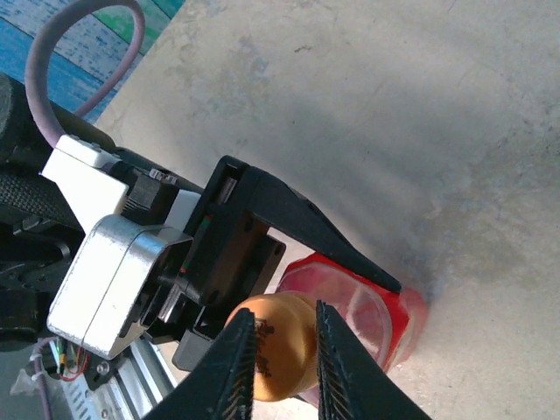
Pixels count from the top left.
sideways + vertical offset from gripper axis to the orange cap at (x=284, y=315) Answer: left 0 millimetres, up 6 millimetres
